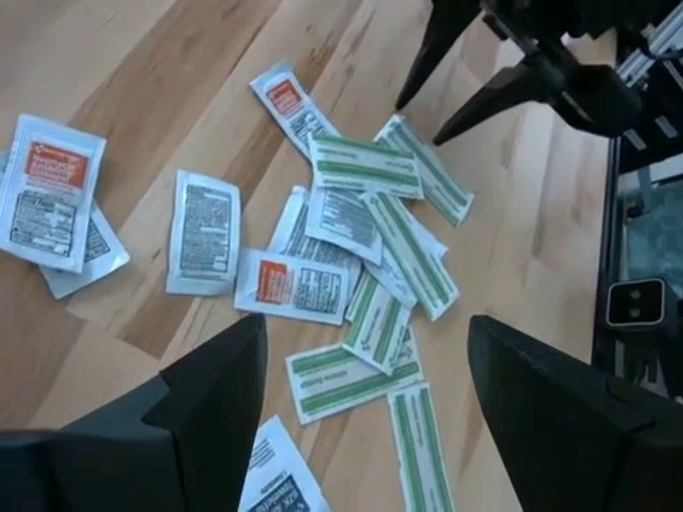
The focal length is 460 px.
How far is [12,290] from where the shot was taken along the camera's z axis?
6.87 inches

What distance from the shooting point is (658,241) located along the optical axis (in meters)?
2.18

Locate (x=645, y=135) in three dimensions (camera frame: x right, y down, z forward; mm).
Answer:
(453, -179, 692)

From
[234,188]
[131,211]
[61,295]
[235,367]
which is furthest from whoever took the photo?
[234,188]

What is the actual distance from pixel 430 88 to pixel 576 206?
195 mm

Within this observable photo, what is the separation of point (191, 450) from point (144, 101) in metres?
0.21

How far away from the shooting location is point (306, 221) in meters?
0.26

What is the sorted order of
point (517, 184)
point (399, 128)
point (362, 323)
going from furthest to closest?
point (517, 184) > point (399, 128) > point (362, 323)

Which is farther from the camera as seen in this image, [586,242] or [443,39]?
[586,242]

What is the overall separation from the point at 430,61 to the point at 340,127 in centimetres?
6.8

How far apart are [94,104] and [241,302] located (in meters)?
0.11

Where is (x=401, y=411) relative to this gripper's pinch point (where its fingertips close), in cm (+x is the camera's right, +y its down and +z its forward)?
(2.7, 7.0, 15.6)

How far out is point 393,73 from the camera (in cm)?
33.7

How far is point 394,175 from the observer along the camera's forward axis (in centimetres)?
30.6

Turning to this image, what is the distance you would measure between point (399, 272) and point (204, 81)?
0.509 ft

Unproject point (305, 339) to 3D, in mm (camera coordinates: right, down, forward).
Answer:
(-19, 44, 242)

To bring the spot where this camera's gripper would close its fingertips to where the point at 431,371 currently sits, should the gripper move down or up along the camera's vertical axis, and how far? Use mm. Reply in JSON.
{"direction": "down", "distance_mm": 52}

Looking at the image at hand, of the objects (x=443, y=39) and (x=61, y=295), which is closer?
(x=61, y=295)

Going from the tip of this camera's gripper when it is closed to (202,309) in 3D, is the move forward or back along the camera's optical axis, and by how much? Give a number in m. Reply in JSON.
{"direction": "forward", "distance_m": 0.106}

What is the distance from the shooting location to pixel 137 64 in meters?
0.23

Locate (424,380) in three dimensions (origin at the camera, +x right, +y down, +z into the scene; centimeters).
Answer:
(5.1, 7.6, 28.2)

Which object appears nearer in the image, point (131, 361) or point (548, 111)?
point (131, 361)

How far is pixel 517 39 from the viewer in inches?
11.43

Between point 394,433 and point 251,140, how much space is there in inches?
7.18

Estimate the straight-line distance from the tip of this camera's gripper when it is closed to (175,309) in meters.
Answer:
0.13

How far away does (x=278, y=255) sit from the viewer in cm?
24.2

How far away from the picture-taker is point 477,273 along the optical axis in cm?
33.4
